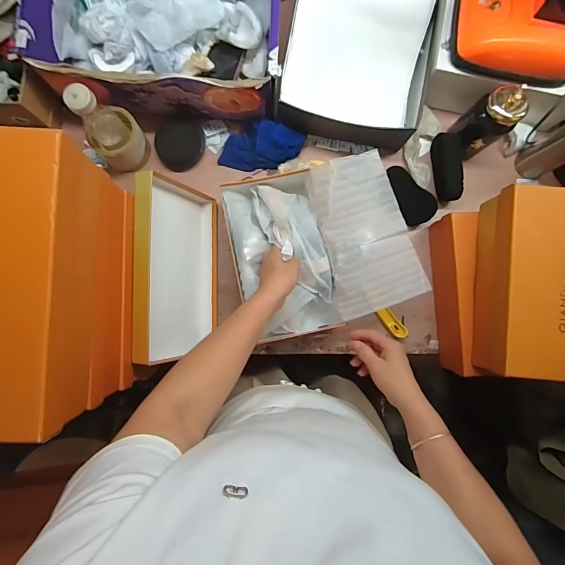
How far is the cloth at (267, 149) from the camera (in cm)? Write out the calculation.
Opposite edges: (223, 145), (304, 145)
True span ≈ 15.4 cm
Apparent span = 304 − 223 = 81 px
Focal length ≈ 350 px
Depth = focal length × true span ÷ apparent span = 350 × 15.4 ÷ 81 = 66.5 cm
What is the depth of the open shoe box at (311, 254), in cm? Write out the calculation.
Opposite edges: (265, 178), (297, 335)
True span ≈ 29.5 cm
Apparent span = √((297 − 265)² + (335 − 178)²) = 160 px
Depth = focal length × true span ÷ apparent span = 350 × 29.5 ÷ 160 = 64.5 cm
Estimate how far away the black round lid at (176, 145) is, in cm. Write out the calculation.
Opposite edges: (179, 117), (179, 172)
True span ≈ 10.6 cm
Apparent span = 172 − 117 = 55 px
Depth = focal length × true span ÷ apparent span = 350 × 10.6 ÷ 55 = 67.5 cm
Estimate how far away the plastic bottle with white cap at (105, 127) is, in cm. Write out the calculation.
Opposite edges: (71, 83), (141, 168)
True span ≈ 18.3 cm
Apparent span = √((141 − 71)² + (168 − 83)²) = 110 px
Depth = focal length × true span ÷ apparent span = 350 × 18.3 ÷ 110 = 58.2 cm
